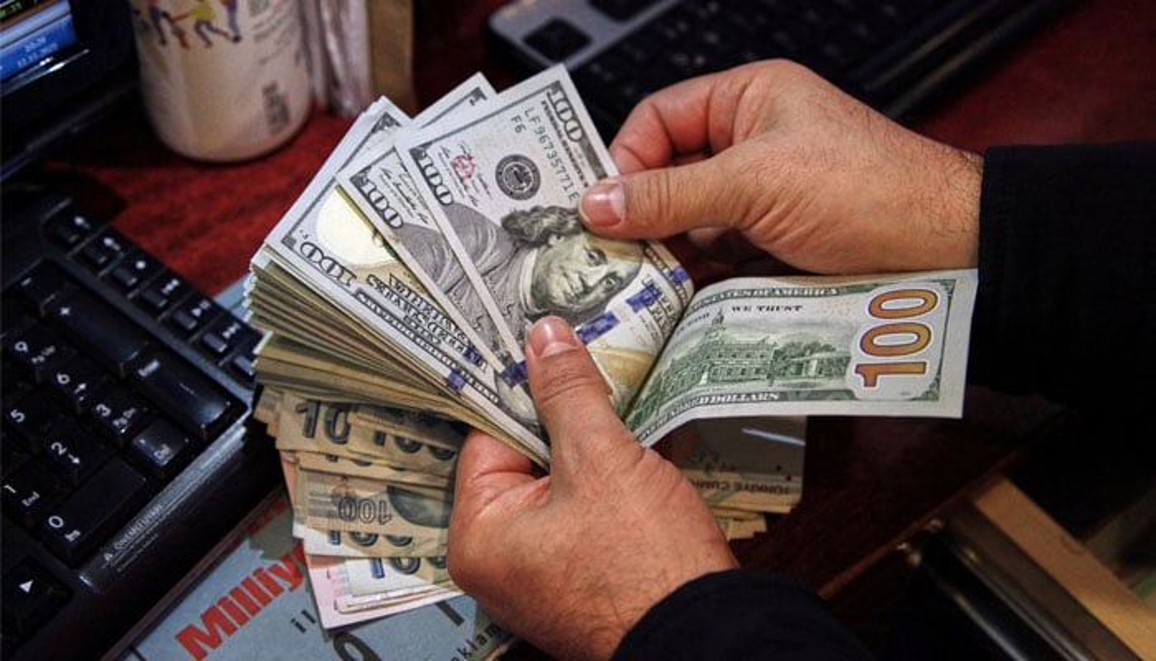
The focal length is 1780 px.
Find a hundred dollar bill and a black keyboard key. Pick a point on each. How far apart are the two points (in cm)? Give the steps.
Hundred dollar bill: pixel (390, 298), depth ≈ 54.7 cm
Black keyboard key: pixel (94, 511), depth ≈ 52.0 cm
Offset in the image plane ≈ 10.5 cm
Depth offset = 54.7 - 52.0 = 2.7 cm
Straight-line distance = √(offset in the image plane² + depth offset²) = √(10.5² + 2.7²) = 10.8 cm
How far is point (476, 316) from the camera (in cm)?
56.1
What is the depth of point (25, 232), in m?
0.567
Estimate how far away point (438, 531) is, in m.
0.554
